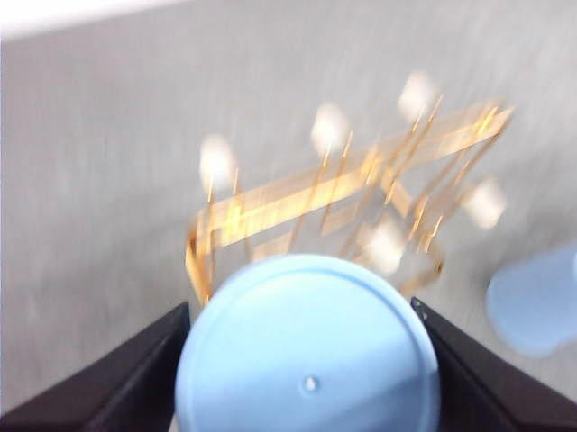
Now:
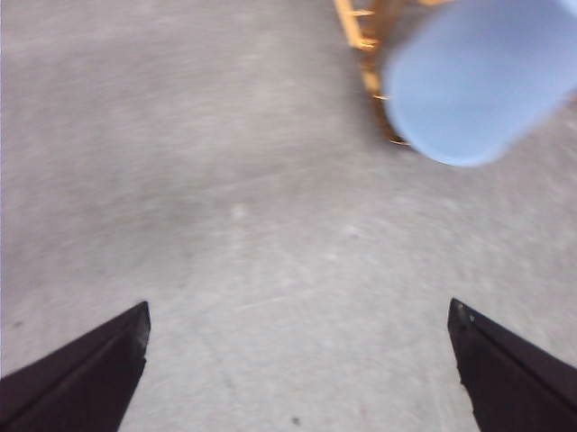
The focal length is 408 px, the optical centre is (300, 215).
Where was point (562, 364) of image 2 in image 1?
on the gripper
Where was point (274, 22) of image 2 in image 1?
[136, 301]
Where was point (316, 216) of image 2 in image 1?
out of view
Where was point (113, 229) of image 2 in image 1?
out of view
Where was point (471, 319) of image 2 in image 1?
on the gripper
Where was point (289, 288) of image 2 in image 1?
out of view
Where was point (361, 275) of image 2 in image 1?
out of view
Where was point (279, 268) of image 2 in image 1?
out of view
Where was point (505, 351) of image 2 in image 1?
on the gripper
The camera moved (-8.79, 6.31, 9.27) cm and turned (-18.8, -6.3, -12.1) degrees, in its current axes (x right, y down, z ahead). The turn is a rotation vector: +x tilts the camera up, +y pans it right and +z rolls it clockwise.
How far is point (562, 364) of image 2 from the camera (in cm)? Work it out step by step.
In image 1: it moves with the camera, so can't triangulate
Depth: about 8.9 cm
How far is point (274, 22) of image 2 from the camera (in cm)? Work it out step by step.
In image 1: (136, 301)
Lens distortion: small
Without the rotation = (136, 301) rotated by (18.8, 6.3, 12.1) degrees = (187, 136)
Shift in y = 136 - 22 = 114 px
Pixels from centre = 136 - 215 = -79 px
Depth = (focal length * move down - pixels from centre * move ahead) / shift = (408 * 6.31 - (-79) * 9.27) / 114 = (2574.48 - (-732.33)) / 114 = 3306.81 / 114 = 29.0 cm
